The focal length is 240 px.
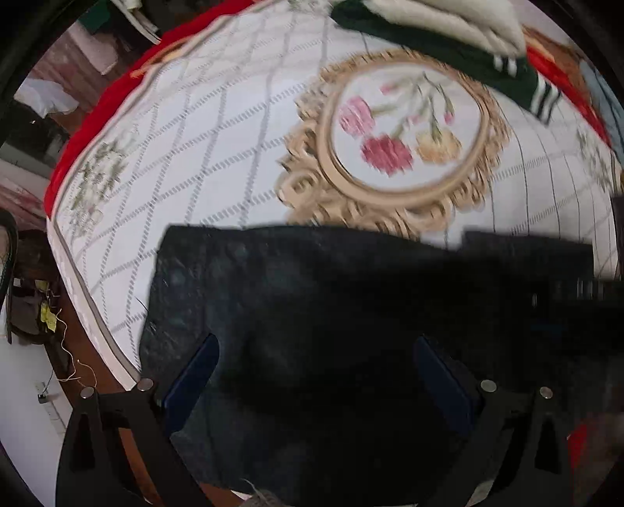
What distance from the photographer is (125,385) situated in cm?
17.0

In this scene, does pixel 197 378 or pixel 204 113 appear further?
pixel 204 113

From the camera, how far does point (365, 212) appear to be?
0.533 feet

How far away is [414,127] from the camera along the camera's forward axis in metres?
0.167

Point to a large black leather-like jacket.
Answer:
(351, 312)

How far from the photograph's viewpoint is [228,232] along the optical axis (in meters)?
0.161

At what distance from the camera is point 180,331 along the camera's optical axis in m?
0.156

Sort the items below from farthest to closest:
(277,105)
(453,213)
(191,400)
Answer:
1. (277,105)
2. (453,213)
3. (191,400)

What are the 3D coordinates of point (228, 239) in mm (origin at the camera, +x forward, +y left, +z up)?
(161, 59, 16)

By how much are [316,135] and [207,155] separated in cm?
10.2

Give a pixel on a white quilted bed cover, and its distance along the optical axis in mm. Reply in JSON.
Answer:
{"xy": [194, 136], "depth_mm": 200}

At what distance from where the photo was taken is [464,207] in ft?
0.501

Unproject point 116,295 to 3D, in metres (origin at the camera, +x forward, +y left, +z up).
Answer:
(0.183, 0.202, -0.034)

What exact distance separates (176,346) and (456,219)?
9.11 inches

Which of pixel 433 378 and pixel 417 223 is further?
pixel 417 223

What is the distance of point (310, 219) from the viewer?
168mm

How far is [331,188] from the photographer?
0.557 feet

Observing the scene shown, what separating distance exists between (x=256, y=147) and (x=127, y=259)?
0.167m

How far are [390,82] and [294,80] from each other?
99 millimetres
